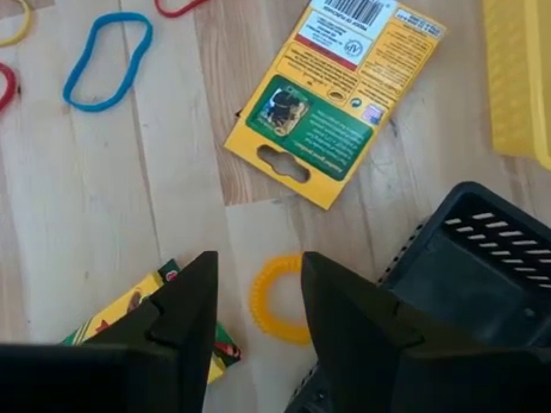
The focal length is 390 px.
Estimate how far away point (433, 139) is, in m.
0.21
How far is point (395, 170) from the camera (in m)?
0.22
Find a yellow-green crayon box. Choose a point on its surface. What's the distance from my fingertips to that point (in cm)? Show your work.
Where the fingertips would meet: pixel (261, 267), depth: about 10.9 cm
Yellow-green crayon box: pixel (359, 45), depth: about 20.9 cm
Ahead = object depth - fingertip depth = 20.9 - 10.9 = 10.0 cm
Right of the fingertips: about 6.3 cm
Down from the fingertips: about -10.3 cm
Straight-line distance = sqrt(ahead^2 + right^2 + down^2) = sqrt(10.0^2 + 6.3^2 + (-10.3)^2) = 15.7 cm
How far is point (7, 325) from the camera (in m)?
0.25
